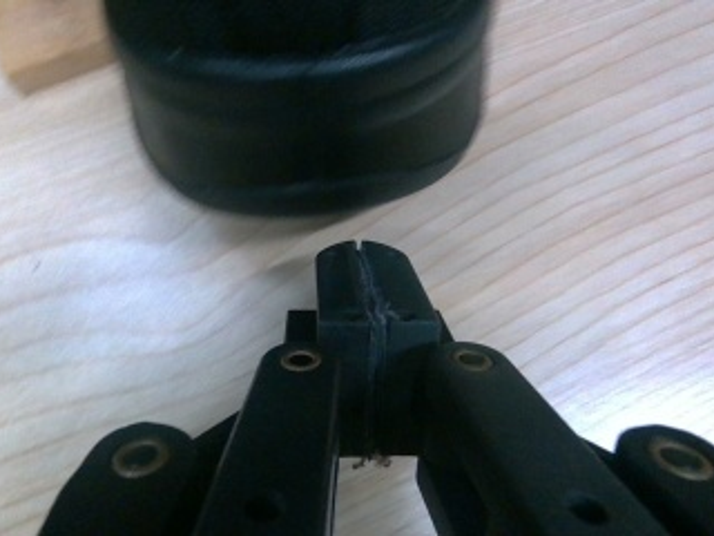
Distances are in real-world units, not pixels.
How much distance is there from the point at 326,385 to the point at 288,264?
0.06 m

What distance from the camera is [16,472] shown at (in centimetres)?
10.6

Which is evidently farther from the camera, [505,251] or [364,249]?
[505,251]

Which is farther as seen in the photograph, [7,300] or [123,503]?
[7,300]

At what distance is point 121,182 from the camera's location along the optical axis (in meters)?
0.13

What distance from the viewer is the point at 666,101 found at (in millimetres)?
143

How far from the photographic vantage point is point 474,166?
0.441 ft

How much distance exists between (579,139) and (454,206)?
0.04m

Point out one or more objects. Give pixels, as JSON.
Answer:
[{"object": "black shoe", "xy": [297, 106]}]

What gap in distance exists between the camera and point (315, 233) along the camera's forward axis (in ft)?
0.42

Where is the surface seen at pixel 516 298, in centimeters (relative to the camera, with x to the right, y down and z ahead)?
(3.9, 0.7, 12.4)

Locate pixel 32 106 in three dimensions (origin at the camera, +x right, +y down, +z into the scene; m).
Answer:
(-0.097, -0.049, 0.135)

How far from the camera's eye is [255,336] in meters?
0.12

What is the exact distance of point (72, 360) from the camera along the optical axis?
0.11 metres

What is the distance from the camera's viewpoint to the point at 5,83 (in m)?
0.14

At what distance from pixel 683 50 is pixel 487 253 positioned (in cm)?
8.8

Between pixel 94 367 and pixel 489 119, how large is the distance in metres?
0.12

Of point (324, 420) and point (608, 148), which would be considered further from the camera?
point (608, 148)
